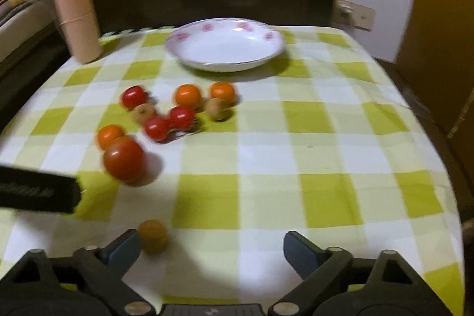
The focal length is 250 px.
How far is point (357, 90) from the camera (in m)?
0.307
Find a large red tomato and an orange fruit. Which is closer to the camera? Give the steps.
Large red tomato: pixel (123, 159), depth ~ 21.1 cm
Orange fruit: pixel (187, 96), depth ~ 28.1 cm
Depths: 21.1 < 28.1
Closer to the camera: large red tomato
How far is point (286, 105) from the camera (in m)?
0.297
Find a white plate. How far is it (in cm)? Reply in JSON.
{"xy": [219, 44], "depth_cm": 39.0}
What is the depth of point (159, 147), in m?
0.264
